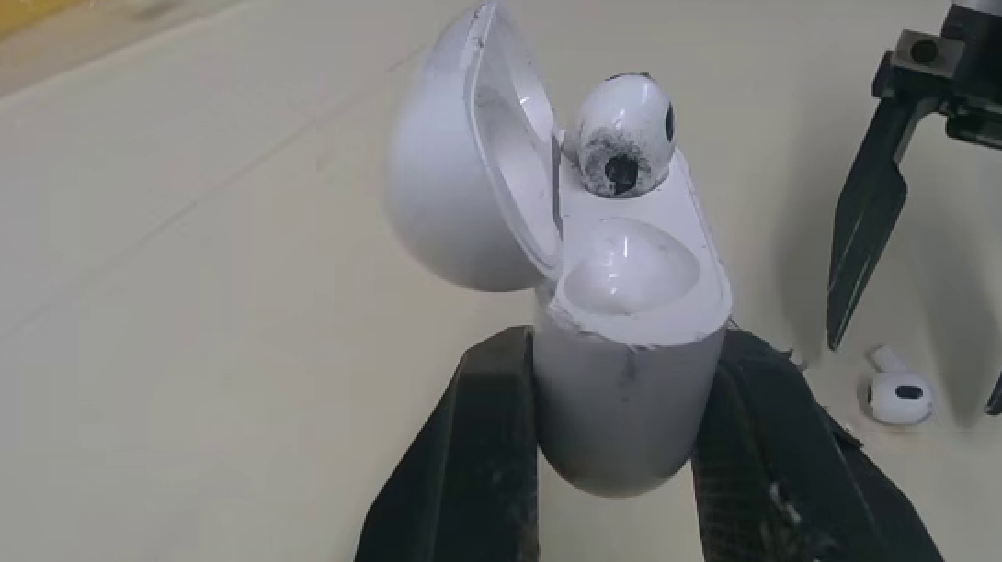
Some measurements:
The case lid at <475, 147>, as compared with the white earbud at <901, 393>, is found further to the left in the image.
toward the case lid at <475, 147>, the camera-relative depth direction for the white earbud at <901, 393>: closer
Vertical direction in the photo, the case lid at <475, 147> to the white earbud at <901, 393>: down.
